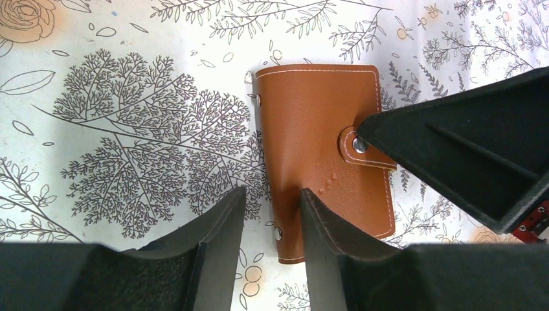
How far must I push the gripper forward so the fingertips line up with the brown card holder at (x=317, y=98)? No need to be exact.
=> 4 centimeters
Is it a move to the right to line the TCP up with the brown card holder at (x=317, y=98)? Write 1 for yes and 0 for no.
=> 1
